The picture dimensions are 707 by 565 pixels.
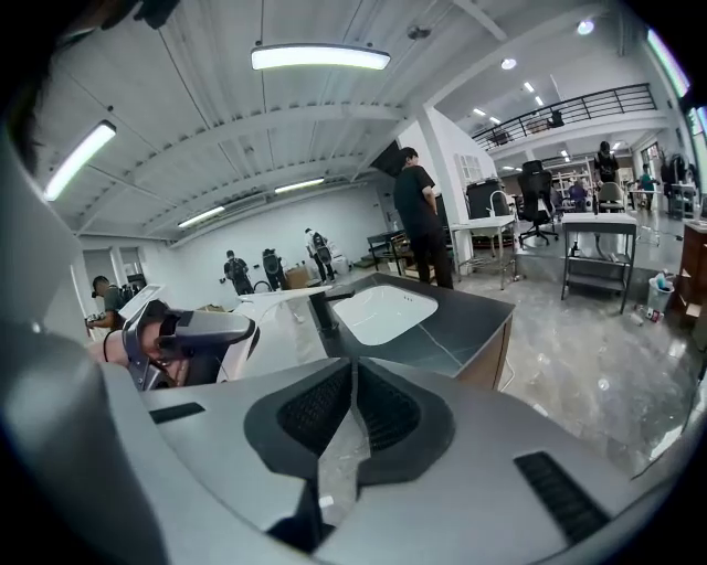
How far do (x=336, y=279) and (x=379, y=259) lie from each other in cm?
126.6

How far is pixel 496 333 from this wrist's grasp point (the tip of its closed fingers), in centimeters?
39.9

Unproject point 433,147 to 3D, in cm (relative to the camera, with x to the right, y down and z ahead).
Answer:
(110.7, -187.2, 190.1)

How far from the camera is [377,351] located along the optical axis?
1.289ft

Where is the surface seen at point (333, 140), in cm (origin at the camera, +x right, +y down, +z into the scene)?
(-44.1, -265.9, 268.1)

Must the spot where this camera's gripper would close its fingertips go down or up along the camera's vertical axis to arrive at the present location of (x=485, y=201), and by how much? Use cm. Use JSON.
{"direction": "up", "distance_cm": 111.9}

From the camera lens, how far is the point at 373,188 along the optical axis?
195.15 inches

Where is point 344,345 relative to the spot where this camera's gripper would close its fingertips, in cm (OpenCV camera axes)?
(-2.6, 13.8, 34.4)

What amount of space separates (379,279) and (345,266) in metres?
4.007

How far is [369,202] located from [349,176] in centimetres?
102.8

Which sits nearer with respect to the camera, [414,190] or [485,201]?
[414,190]

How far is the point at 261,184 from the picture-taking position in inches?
125.52

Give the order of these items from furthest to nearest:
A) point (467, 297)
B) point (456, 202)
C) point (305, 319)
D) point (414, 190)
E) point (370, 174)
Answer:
point (370, 174) > point (305, 319) > point (456, 202) > point (414, 190) > point (467, 297)

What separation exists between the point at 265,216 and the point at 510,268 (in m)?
5.361

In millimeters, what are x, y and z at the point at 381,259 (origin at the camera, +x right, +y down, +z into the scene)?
(669, -480, 4297)

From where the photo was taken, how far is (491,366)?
355 millimetres

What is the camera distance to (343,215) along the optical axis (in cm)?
480.5

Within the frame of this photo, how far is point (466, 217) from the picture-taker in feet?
6.909

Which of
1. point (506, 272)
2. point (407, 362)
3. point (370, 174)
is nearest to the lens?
point (407, 362)

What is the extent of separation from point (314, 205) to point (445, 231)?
355.7 centimetres

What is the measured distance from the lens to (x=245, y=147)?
6.417 feet

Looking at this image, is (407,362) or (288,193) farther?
(288,193)

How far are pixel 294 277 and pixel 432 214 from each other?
370.5 centimetres

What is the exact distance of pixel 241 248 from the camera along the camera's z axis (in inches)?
160.61

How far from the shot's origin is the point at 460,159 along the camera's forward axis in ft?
9.073

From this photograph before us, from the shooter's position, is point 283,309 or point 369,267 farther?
point 369,267

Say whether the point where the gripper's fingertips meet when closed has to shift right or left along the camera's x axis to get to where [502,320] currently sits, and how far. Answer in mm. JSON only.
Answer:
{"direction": "right", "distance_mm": 369}
